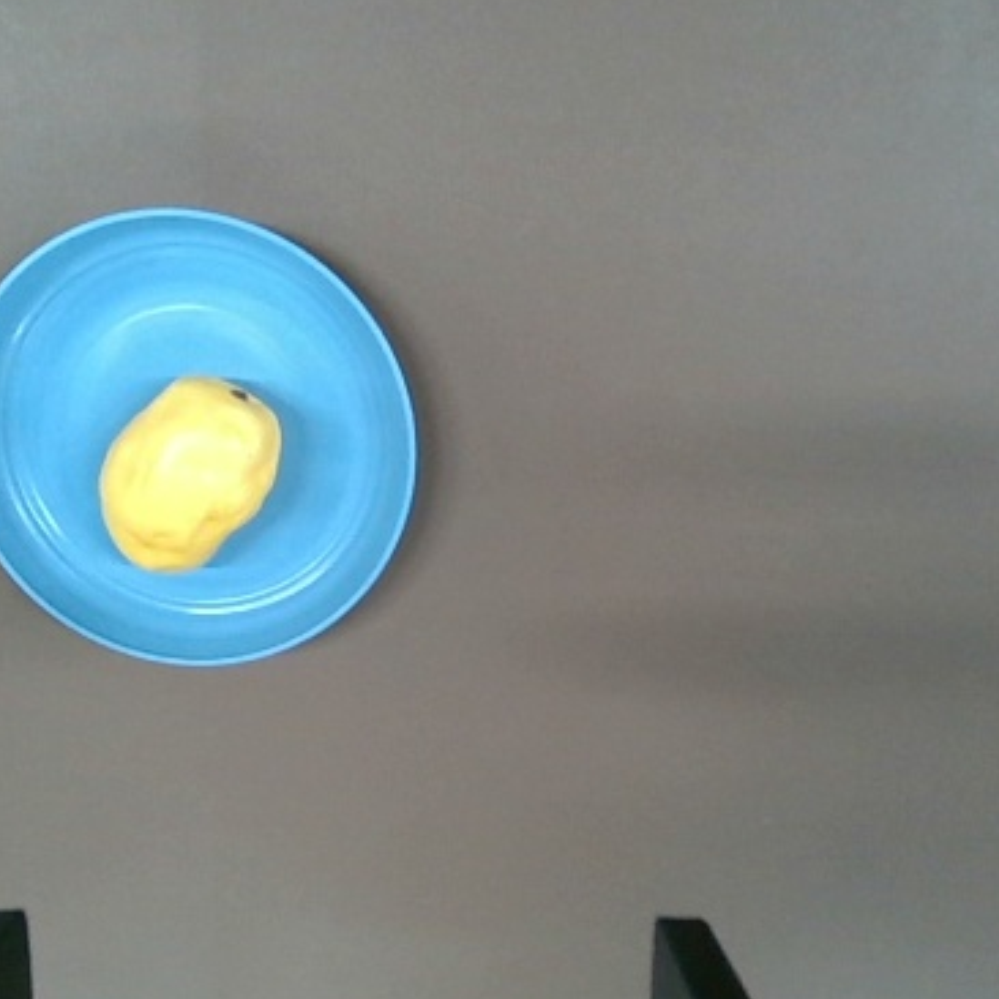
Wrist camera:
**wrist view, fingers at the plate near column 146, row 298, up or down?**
up

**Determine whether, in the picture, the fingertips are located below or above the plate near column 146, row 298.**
below

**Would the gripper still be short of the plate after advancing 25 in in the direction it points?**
no

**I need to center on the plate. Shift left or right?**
left

